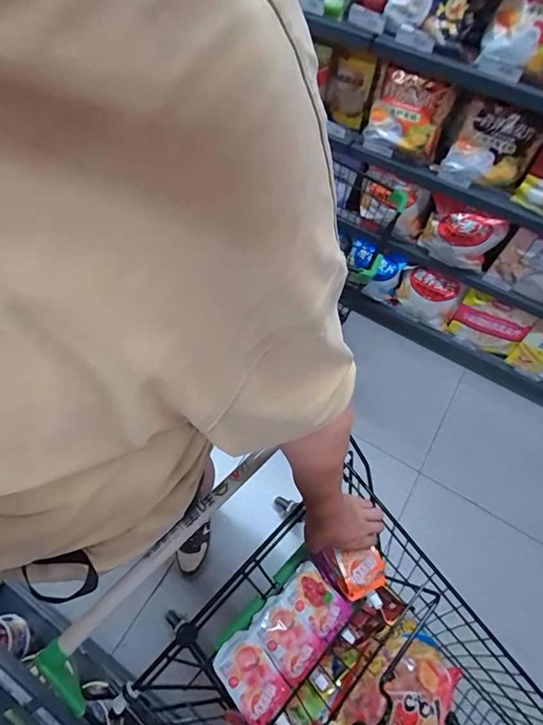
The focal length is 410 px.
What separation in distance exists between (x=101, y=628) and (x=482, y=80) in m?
1.97

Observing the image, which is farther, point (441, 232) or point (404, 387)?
point (404, 387)

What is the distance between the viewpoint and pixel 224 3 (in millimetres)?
152

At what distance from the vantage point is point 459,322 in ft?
5.65

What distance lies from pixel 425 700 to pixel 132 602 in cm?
99.0

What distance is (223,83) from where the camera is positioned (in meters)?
0.16

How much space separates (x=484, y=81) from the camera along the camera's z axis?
1.07 meters

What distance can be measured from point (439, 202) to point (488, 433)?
1004mm

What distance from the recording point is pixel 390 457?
1.78 m

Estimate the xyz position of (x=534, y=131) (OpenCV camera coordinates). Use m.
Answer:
(0.735, -0.644, 1.137)

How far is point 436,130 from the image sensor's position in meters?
1.24

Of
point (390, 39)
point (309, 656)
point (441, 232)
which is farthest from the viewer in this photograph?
point (441, 232)

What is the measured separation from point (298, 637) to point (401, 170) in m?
1.34

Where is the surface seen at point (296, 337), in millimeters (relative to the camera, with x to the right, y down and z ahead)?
(18, -18, 285)

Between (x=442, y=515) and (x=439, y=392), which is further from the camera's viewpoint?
(x=439, y=392)

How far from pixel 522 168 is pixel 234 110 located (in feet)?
4.57

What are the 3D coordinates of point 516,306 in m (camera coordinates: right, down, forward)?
(0.927, -0.210, 1.543)

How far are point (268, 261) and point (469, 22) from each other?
1229mm

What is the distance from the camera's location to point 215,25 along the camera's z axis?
0.503 ft

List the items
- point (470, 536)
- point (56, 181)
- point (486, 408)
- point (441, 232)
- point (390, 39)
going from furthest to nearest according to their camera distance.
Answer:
point (486, 408), point (470, 536), point (441, 232), point (390, 39), point (56, 181)

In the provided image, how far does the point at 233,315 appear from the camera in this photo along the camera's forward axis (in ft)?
0.84

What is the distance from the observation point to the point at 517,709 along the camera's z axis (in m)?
0.76

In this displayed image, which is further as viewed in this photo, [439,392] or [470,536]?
[439,392]
